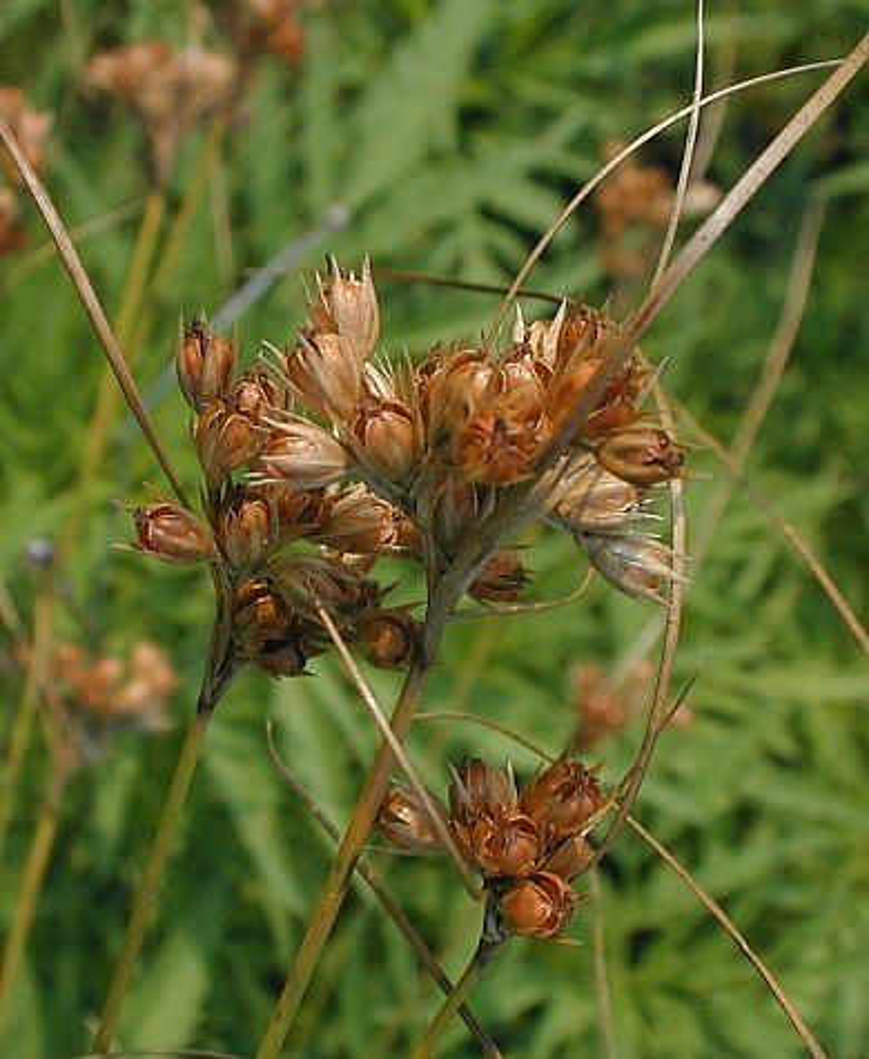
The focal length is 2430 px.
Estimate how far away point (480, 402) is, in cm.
8.8
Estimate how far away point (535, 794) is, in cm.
9.5
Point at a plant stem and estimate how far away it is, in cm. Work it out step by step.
Position in the image: (152, 875)
Endpoints: (99, 1048), (206, 710)
Size in pixels = √((206 - 99)² + (1048 - 710)²) = 355 px
True size ≈ 1.4 cm
Depth = focal length × true size / size in pixels = 2430 × 1.4 / 355 = 9.6 cm
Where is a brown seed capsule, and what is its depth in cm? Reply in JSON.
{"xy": [631, 562], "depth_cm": 9.4}
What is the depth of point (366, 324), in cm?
9.6
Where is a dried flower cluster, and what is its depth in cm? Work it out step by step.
Position in the image: (397, 471)
Endpoints: (134, 511), (669, 440)
Size in pixels = √((669 - 134)² + (511 - 440)²) = 540 px
True size ≈ 2.1 cm
Depth = focal length × true size / size in pixels = 2430 × 2.1 / 540 = 9.4 cm
